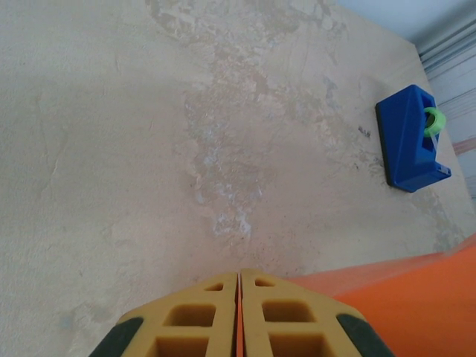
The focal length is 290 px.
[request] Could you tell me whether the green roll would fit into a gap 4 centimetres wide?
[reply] yes
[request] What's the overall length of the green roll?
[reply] 4.1 centimetres
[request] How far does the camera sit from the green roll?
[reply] 42.5 centimetres
